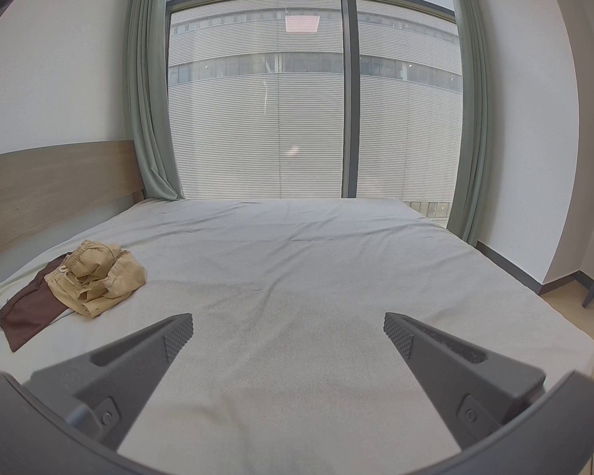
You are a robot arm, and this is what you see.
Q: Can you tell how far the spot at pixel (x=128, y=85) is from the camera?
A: About 95.2 cm.
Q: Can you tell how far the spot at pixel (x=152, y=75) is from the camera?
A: About 96.2 cm.
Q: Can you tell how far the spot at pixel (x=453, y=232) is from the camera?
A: About 147.0 cm.
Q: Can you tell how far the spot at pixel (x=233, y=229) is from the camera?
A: About 91.2 cm.
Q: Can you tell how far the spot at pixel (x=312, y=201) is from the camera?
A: About 135.9 cm.
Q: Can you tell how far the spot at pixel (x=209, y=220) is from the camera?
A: About 100.8 cm.
